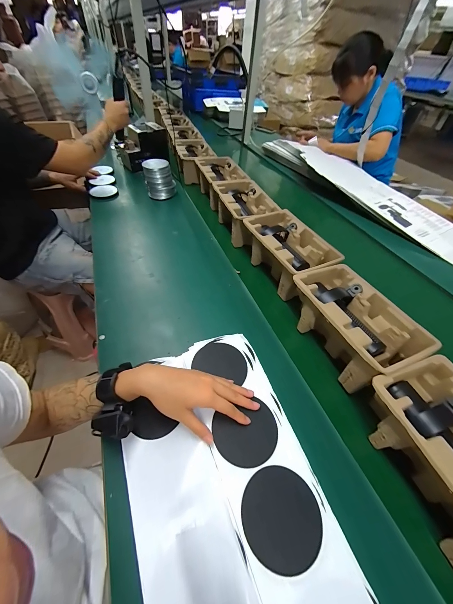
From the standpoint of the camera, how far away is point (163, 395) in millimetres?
325

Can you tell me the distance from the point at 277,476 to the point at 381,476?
0.203 meters

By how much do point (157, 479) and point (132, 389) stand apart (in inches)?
4.74

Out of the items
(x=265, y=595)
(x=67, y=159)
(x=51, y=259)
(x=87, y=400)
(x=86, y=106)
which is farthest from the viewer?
(x=86, y=106)

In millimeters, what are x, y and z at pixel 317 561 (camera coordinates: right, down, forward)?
(100, 287, 283)

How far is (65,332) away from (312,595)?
3.976 feet

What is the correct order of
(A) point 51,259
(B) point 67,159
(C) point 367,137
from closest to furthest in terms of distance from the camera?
(B) point 67,159 → (A) point 51,259 → (C) point 367,137

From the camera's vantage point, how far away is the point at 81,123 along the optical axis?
5.849 ft

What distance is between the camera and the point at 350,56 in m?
0.970

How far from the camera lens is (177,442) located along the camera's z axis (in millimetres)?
347

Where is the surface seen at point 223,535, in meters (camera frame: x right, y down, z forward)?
(-0.005, 0.273, 0.294)

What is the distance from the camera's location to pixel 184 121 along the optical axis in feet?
4.143

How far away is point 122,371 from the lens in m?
0.360

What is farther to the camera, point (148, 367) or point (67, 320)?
point (67, 320)

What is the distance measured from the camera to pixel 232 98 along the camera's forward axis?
168.9 centimetres

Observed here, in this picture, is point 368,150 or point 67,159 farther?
point 368,150

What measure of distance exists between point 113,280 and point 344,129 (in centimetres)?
134.3

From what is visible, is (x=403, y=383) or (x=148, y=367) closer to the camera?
(x=148, y=367)

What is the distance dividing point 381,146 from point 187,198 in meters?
0.872

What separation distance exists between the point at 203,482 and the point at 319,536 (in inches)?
5.82

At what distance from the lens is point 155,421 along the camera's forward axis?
35.9 cm

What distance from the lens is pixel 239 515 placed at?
305 millimetres

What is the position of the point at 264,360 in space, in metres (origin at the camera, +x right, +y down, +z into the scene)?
(0.082, 0.128, 0.541)
